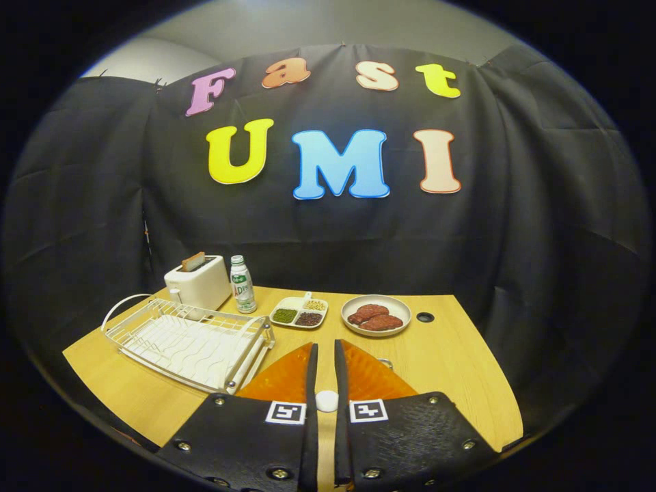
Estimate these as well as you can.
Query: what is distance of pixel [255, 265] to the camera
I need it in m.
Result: 0.896 meters
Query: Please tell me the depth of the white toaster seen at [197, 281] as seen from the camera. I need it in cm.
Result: 55.2 centimeters
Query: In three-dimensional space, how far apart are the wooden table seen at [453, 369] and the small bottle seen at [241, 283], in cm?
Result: 61.0 centimeters
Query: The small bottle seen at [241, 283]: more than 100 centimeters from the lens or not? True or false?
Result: false
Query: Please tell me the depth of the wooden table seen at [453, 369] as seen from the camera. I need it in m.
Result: 0.360 meters
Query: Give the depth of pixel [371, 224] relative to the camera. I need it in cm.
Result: 82.4 centimeters
